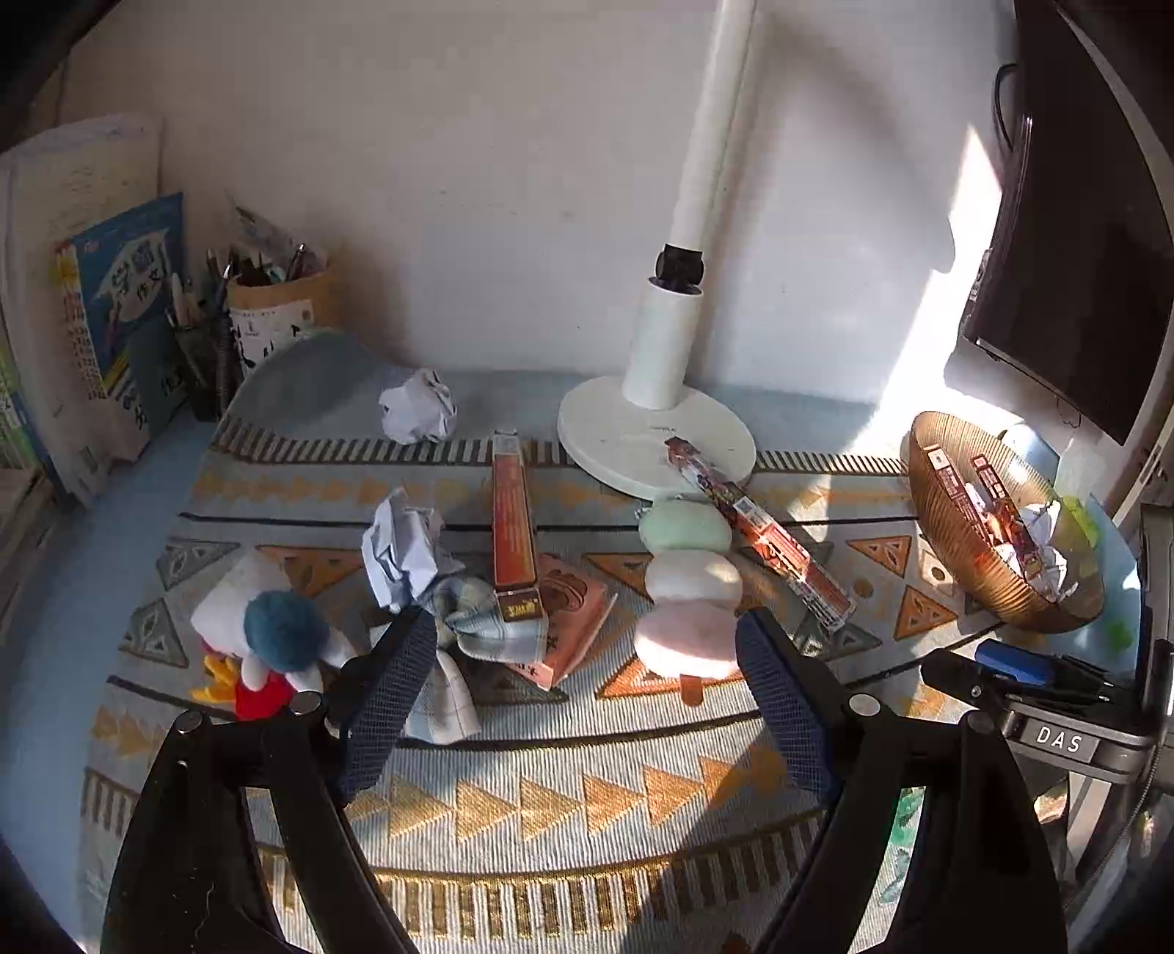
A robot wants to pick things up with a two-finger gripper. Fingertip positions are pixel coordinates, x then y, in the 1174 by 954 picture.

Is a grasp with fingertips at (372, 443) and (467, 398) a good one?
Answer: Yes

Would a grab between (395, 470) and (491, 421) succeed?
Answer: No

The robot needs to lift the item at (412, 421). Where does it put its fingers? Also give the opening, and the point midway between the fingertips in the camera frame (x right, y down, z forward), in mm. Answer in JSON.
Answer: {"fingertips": [[367, 425], [469, 415]], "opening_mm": 74, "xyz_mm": [-115, -49, 300]}

